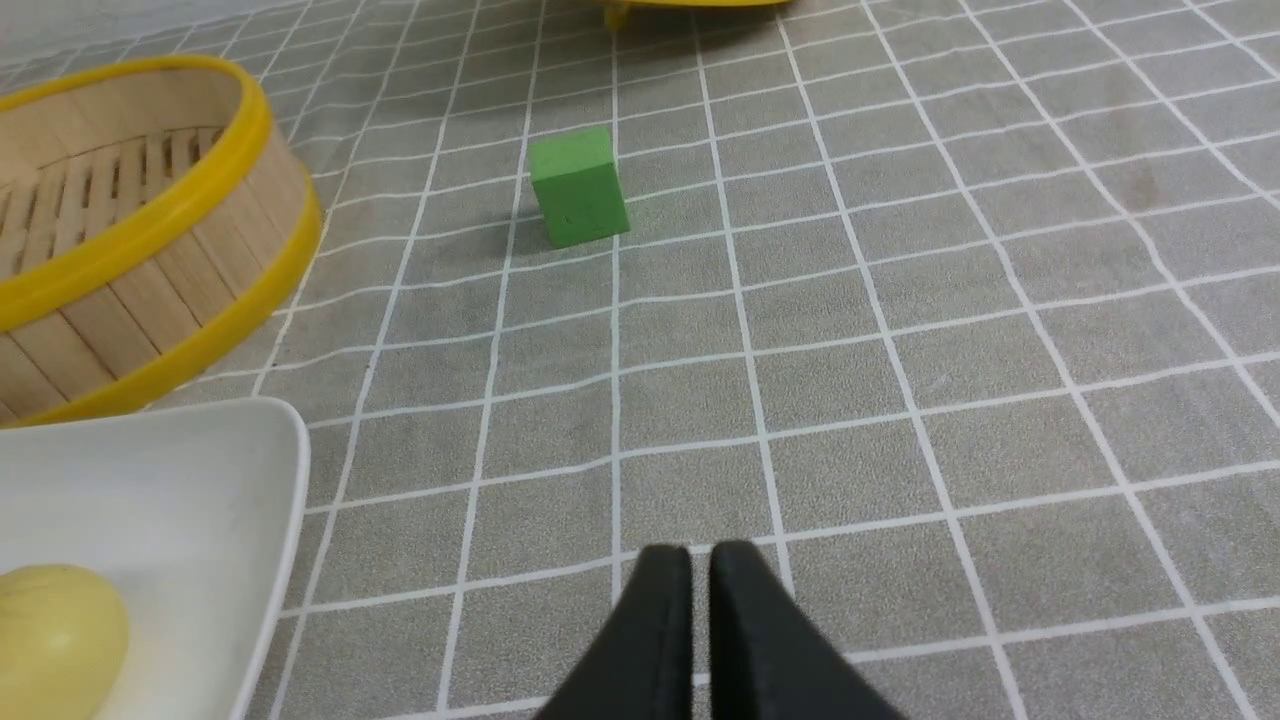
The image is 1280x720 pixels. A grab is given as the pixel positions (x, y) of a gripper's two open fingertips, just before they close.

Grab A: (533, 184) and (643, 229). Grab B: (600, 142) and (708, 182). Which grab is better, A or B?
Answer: A

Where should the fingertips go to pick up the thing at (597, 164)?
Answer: [[523, 219], [646, 190]]

